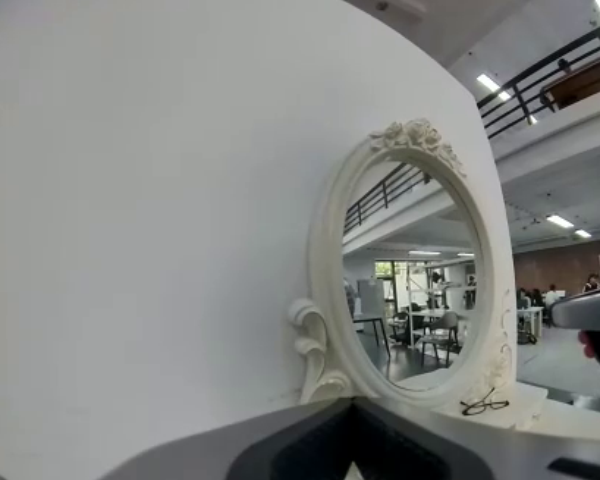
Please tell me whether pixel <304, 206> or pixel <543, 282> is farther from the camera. pixel <543, 282>
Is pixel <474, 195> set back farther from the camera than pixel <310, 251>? yep
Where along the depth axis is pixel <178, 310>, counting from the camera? 13.5 in
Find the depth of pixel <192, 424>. 11.7 in
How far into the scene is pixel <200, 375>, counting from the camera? 12.7 in
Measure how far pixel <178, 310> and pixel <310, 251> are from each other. 9.5 in
